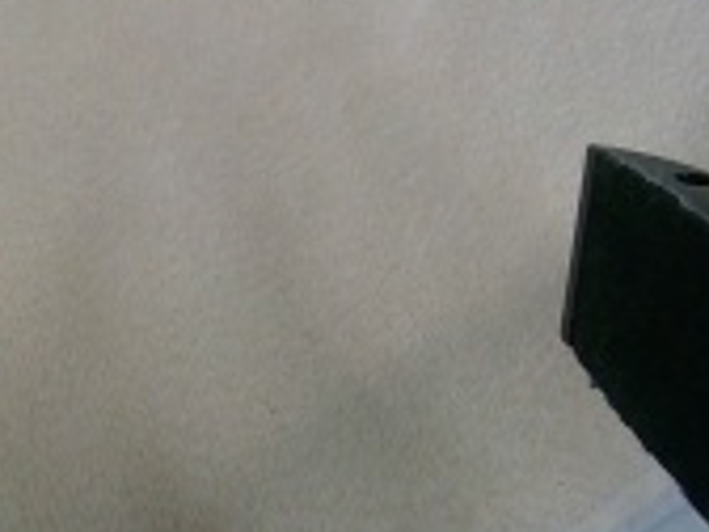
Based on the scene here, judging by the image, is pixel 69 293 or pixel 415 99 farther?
pixel 415 99

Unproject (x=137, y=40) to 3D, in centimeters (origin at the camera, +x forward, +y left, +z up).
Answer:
(19.5, 4.8, 5.0)

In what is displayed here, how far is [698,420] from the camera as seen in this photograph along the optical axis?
3.62 inches

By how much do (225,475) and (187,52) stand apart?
92 millimetres

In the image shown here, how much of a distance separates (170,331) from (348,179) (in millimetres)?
47

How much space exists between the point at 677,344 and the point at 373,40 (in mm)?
124

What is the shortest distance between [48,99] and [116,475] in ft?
0.268

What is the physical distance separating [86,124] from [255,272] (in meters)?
0.049

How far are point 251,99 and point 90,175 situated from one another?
3.8cm

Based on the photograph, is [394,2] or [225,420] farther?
[394,2]

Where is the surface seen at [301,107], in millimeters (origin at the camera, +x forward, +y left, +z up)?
(190, 11, 33)

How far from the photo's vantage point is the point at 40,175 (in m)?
0.176

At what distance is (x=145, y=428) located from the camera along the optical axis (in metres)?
0.155

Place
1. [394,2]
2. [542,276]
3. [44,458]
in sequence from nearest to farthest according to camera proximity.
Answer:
[44,458] → [542,276] → [394,2]

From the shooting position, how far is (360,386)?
16.4cm

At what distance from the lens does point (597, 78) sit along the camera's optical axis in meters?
0.202

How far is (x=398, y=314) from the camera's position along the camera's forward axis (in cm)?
17.1

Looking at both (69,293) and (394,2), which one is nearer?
(69,293)

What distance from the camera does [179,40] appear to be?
19.6 centimetres

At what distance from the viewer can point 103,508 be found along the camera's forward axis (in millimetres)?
148

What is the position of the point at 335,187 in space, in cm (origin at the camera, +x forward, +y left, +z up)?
(18.2, 0.4, 1.5)

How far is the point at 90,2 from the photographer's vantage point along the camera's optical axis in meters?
0.199

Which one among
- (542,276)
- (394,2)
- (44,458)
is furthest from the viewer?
(394,2)
